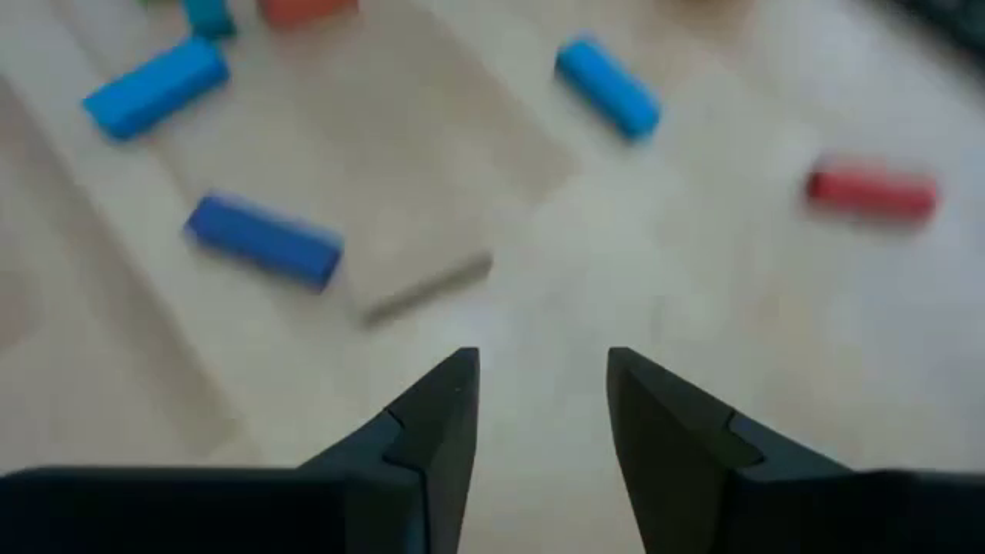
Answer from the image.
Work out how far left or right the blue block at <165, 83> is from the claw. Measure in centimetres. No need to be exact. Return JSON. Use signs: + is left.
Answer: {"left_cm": 20}
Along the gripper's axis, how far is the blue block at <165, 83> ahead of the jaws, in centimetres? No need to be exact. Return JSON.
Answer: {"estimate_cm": 21}
